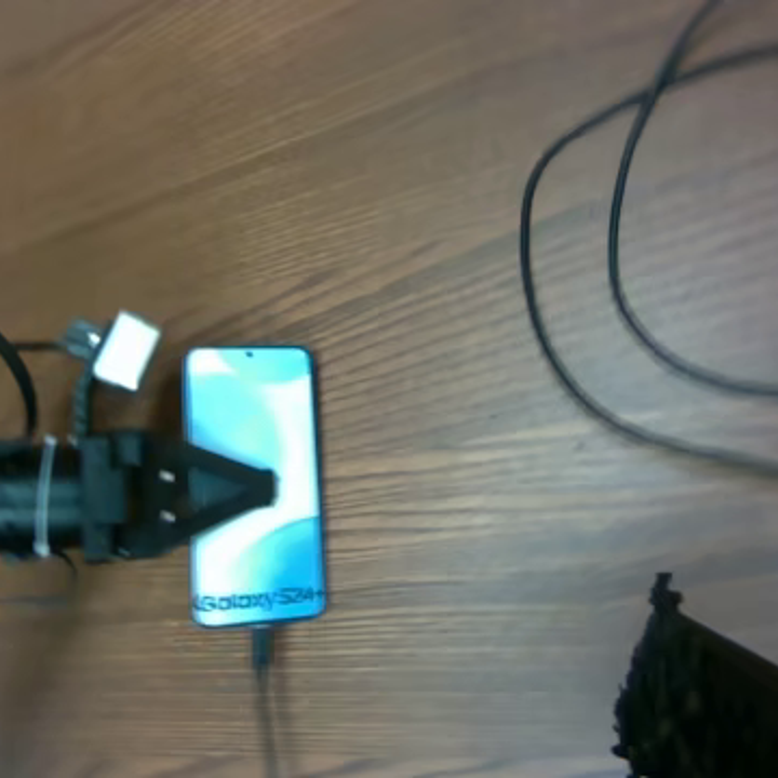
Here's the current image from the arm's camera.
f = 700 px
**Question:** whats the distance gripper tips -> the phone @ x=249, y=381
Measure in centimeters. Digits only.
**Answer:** 33.7

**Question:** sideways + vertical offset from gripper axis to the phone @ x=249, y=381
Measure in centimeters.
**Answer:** left: 3.5, then down: 10.4

